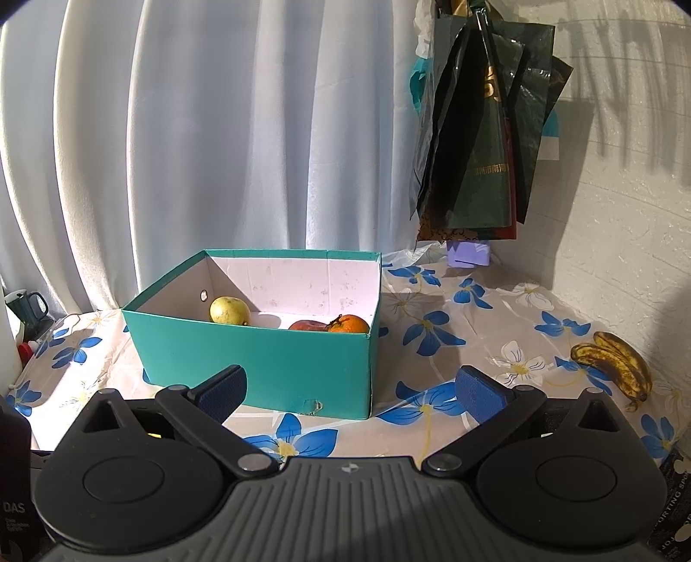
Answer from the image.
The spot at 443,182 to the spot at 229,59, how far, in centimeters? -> 42.7
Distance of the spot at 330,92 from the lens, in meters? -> 0.507
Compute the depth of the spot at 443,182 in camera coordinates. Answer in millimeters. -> 456
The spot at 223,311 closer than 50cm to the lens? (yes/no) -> Yes.
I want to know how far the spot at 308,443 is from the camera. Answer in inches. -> 11.3
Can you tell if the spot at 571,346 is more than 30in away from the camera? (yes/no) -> No.
